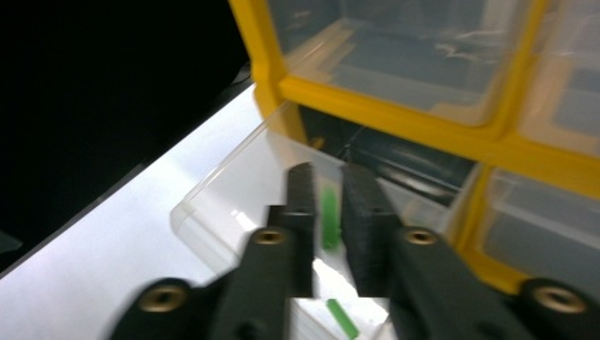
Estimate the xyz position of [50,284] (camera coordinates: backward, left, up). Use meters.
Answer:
(-0.284, 0.232, -0.106)

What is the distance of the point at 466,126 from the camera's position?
0.414 ft

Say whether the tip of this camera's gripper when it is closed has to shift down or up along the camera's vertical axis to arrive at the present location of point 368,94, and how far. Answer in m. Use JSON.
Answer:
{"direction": "up", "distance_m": 0.046}

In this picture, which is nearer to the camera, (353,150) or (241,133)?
(353,150)

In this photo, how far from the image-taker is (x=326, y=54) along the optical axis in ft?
0.520

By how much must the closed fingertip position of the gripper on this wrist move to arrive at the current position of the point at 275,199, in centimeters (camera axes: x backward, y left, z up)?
(-9.3, 2.5, -1.1)

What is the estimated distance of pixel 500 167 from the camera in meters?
0.122

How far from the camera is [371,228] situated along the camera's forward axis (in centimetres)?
7.7

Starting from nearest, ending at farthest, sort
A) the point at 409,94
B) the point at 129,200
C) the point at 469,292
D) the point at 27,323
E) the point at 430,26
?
the point at 469,292 → the point at 430,26 → the point at 409,94 → the point at 27,323 → the point at 129,200

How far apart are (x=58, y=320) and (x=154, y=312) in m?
0.288

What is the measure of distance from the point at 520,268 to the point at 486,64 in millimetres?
127

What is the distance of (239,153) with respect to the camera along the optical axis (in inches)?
7.10

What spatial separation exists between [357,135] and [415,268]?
0.653 feet

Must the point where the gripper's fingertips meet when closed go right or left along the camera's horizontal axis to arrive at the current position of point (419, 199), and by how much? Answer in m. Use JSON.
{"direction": "right", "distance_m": 0.040}

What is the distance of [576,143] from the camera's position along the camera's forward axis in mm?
103

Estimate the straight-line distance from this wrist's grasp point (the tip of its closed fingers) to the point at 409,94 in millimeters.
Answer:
63

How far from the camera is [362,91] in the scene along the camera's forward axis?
15.4cm

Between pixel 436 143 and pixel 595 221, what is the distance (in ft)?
0.197

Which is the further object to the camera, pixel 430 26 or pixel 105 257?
pixel 105 257

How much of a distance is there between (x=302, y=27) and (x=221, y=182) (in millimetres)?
95

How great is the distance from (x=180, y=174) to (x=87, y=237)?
111 millimetres

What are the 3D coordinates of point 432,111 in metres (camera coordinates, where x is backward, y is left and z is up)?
(-0.134, -0.058, 0.026)

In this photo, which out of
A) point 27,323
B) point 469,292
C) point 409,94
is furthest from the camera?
point 27,323

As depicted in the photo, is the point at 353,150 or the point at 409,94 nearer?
the point at 409,94

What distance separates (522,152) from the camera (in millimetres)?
112

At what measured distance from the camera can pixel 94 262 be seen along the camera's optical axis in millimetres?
289

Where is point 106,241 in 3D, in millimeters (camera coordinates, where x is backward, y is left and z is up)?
(-303, 191, -70)
